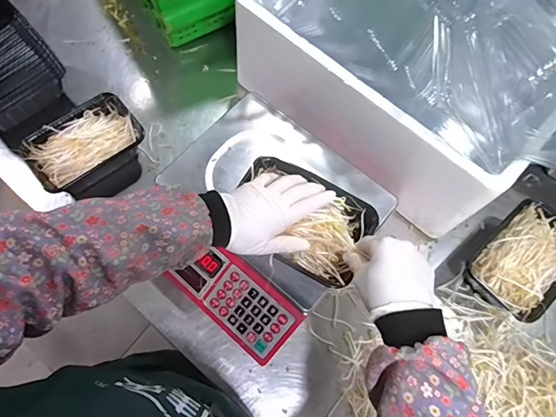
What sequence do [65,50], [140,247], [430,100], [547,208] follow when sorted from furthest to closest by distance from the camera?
[65,50], [547,208], [430,100], [140,247]

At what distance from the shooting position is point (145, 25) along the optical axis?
2.755ft

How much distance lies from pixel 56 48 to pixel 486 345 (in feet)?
3.089

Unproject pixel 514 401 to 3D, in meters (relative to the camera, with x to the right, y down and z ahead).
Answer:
(0.339, 0.277, 0.608)

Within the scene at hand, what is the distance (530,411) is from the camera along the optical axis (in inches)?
23.53

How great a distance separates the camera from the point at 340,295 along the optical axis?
25.91 inches

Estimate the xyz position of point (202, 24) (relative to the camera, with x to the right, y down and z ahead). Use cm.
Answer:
(-15.1, -36.3, 80.4)

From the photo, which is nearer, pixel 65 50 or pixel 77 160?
pixel 77 160

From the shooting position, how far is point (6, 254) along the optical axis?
0.310 meters

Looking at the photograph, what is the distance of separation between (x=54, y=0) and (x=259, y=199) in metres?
0.746

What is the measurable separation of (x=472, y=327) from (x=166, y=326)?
477mm

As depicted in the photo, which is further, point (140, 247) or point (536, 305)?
point (536, 305)

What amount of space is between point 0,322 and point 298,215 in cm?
32.2

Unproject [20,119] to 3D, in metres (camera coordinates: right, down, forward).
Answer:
(-0.477, -0.165, 0.734)

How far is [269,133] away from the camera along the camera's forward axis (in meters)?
0.647

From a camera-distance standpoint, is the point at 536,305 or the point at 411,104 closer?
the point at 411,104

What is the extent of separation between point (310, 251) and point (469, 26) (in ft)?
1.185

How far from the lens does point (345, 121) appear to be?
2.205ft

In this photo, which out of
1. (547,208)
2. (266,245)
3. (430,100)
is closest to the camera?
(266,245)

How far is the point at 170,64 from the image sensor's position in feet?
2.677

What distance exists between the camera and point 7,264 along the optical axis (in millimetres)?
309

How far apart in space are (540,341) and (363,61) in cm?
51.1

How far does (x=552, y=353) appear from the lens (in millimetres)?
646
